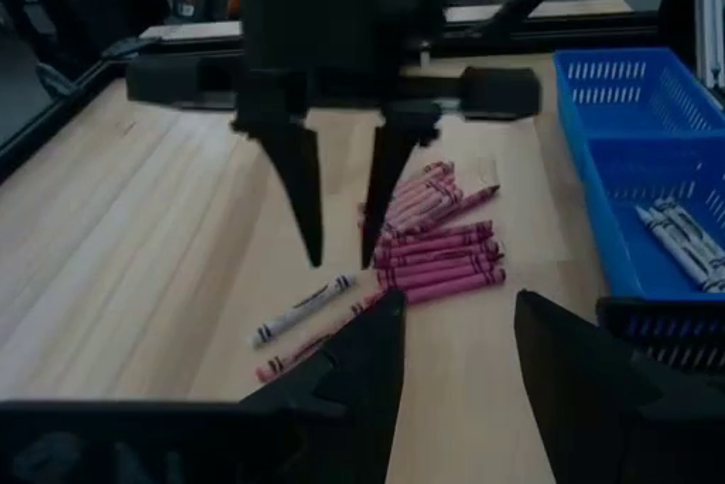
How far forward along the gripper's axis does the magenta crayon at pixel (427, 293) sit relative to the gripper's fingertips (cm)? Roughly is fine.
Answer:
Roughly 18 cm ahead of the tips.
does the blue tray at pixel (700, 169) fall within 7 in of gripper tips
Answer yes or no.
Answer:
No
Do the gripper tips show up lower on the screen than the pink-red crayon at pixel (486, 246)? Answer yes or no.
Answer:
Yes.
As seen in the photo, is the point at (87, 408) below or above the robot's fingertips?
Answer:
The point at (87, 408) appears below the robot's fingertips in the photo.
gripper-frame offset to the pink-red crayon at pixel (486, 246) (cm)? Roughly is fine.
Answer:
It's 4 cm right, 7 cm down and 21 cm forward in the gripper's frame.
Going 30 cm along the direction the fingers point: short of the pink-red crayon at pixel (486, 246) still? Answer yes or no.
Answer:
No
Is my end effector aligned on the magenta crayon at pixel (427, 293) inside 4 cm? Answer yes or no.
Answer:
No
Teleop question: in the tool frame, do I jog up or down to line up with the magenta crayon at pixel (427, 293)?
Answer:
For pointing at the magenta crayon at pixel (427, 293), the required vertical shift in the end effector's frame is down.
